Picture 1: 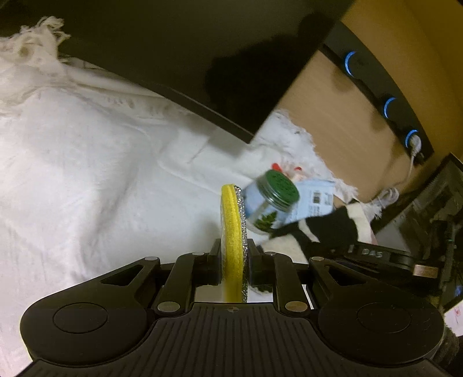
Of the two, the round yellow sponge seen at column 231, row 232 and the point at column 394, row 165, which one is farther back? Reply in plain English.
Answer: It would be the point at column 394, row 165.
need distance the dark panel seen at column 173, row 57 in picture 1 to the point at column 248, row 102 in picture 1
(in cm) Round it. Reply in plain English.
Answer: About 13cm, straight-line.
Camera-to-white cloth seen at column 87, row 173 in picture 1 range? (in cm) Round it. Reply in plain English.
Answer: I'd say 18cm.
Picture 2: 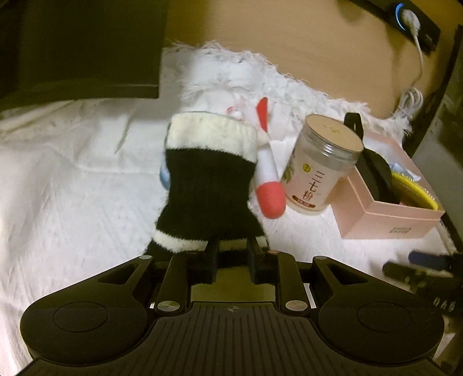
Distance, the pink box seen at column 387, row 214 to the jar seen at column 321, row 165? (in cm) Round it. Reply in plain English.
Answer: They're about 11cm apart.
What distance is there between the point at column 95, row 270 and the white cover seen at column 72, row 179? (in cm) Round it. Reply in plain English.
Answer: approx 13cm
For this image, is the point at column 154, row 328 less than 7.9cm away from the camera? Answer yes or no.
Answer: Yes
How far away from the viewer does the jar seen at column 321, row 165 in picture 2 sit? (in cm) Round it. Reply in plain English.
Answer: It's 20cm away.
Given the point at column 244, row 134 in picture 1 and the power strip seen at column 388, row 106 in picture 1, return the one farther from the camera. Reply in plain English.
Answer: That would be the power strip seen at column 388, row 106 in picture 1.
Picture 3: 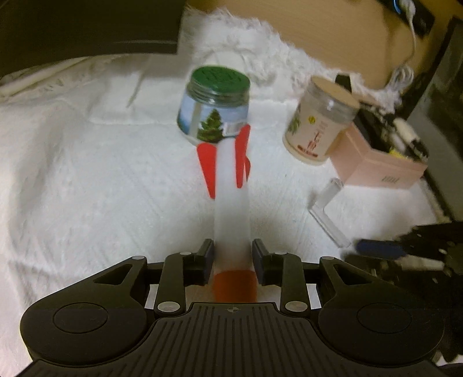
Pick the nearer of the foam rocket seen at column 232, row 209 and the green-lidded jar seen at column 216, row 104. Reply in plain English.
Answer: The nearer one is the foam rocket.
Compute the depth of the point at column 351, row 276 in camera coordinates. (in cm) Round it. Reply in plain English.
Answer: It's 8cm away.
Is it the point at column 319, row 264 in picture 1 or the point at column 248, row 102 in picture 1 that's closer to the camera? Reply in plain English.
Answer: the point at column 319, row 264 in picture 1
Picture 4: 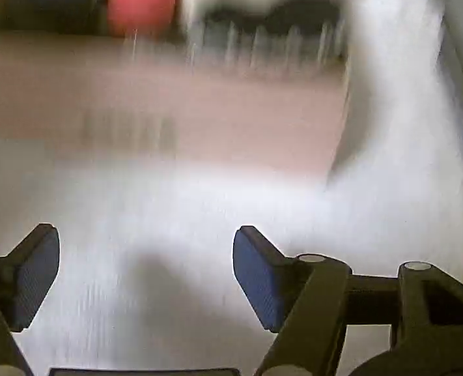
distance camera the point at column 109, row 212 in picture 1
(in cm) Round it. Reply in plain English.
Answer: Roughly 19cm from the viewpoint.
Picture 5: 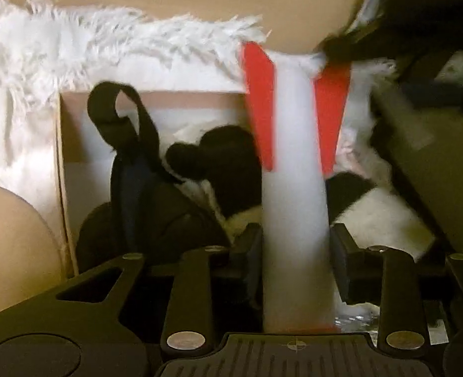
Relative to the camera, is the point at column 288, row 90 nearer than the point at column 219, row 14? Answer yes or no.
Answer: Yes
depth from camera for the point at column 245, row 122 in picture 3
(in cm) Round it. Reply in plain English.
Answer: Estimated at 23cm.
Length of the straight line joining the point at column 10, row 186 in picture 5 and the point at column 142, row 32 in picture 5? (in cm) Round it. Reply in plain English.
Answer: Approximately 14cm.
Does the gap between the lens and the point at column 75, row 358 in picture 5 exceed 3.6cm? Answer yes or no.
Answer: Yes
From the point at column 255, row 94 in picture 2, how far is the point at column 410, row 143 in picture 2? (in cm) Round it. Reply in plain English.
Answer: Approximately 39cm.
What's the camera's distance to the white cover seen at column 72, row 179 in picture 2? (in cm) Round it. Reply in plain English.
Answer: Around 21cm.
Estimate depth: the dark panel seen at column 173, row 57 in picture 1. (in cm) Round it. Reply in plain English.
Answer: Close to 25cm.
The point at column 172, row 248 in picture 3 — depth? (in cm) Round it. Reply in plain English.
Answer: 16cm.
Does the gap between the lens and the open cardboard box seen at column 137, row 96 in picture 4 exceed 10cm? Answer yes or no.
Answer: Yes
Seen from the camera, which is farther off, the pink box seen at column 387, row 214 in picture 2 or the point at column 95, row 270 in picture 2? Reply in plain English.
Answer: The pink box seen at column 387, row 214 in picture 2 is more distant.
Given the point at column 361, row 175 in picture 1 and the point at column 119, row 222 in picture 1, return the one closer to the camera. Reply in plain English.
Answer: The point at column 119, row 222 in picture 1 is closest.
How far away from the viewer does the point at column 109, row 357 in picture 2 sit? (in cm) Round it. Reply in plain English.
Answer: 4cm, roughly.
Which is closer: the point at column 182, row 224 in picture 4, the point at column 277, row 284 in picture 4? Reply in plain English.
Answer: It looks like the point at column 277, row 284 in picture 4 is nearer.
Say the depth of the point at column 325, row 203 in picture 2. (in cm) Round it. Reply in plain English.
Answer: 24cm from the camera.
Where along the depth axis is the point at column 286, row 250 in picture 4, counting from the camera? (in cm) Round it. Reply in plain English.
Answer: That's 22cm.
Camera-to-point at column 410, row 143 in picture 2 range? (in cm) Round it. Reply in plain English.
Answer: Looks like 37cm.
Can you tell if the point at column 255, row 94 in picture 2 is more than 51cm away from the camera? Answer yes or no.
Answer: No
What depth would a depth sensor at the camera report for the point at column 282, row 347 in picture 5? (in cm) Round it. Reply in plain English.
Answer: 6cm.
